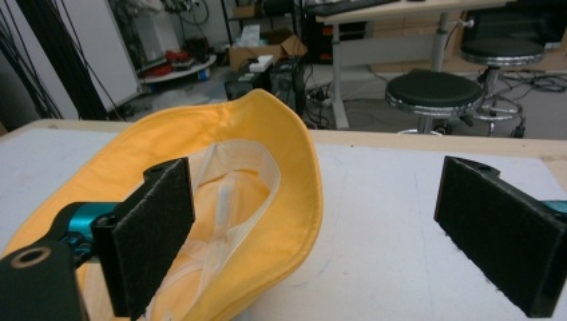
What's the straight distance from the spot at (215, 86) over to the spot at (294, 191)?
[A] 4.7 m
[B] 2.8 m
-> B
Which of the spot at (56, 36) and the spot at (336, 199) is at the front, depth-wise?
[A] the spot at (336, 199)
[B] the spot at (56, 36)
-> A
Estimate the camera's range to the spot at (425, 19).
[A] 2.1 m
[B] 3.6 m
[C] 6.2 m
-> A
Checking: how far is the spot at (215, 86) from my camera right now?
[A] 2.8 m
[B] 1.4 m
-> A
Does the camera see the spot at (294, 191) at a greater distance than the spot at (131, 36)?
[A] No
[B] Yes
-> A
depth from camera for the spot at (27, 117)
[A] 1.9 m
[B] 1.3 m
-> A
